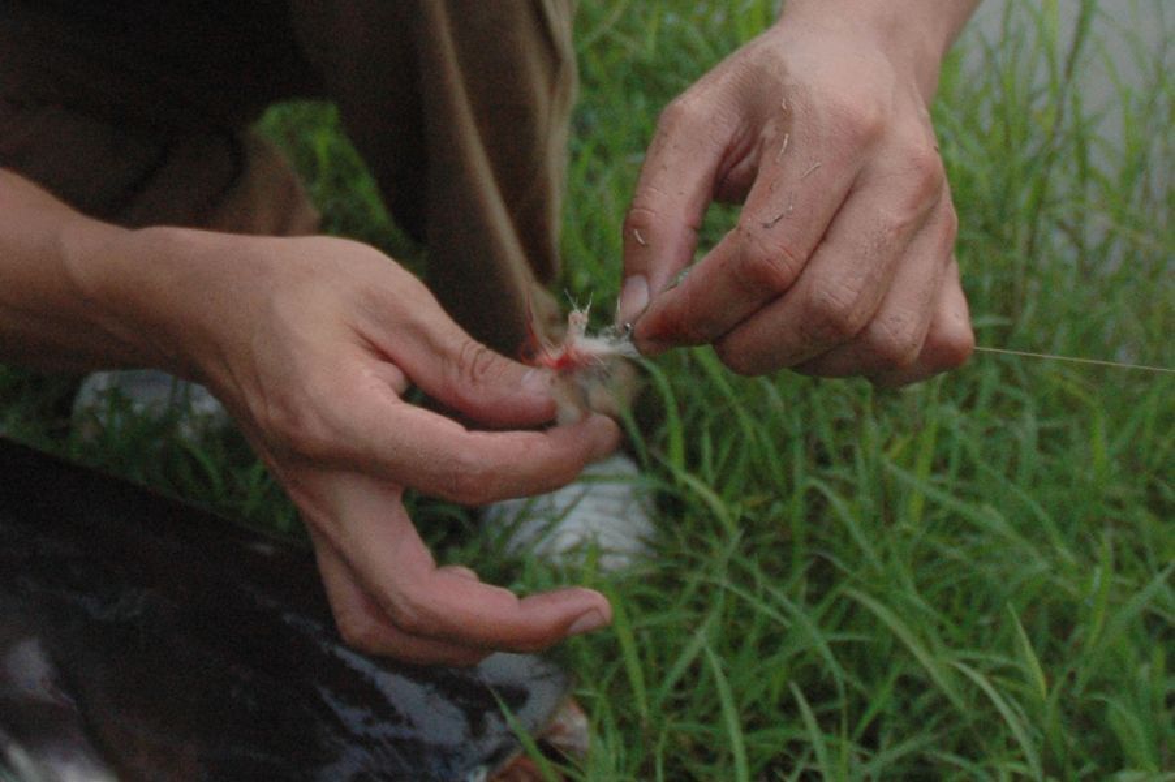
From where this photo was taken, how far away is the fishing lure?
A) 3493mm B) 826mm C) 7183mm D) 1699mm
B
